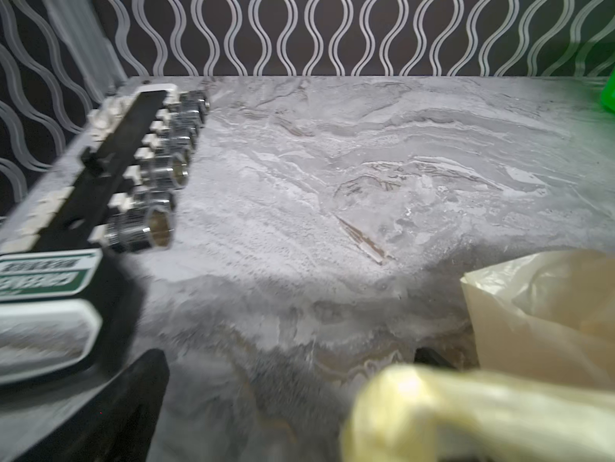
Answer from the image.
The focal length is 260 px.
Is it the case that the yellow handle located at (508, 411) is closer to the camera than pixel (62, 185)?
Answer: yep
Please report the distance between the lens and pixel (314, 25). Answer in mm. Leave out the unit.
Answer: 379
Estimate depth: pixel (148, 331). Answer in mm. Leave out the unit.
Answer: 159
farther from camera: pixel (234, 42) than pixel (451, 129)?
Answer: yep
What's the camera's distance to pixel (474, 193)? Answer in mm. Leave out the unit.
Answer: 247
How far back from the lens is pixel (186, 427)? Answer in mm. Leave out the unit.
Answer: 133
